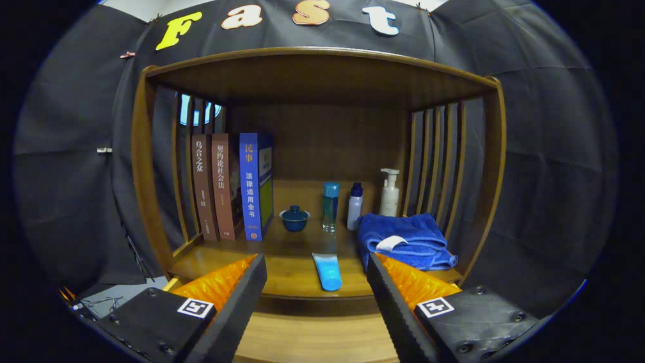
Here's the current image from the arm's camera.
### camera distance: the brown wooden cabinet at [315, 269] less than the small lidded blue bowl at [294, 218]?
yes

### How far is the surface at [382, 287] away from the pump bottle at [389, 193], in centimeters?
42.9

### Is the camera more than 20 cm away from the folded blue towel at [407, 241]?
yes

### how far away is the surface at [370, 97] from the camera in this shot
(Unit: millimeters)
431

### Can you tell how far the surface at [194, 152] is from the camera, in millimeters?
371

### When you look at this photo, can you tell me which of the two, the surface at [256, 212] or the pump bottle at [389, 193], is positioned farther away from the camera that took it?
pump bottle at [389, 193]

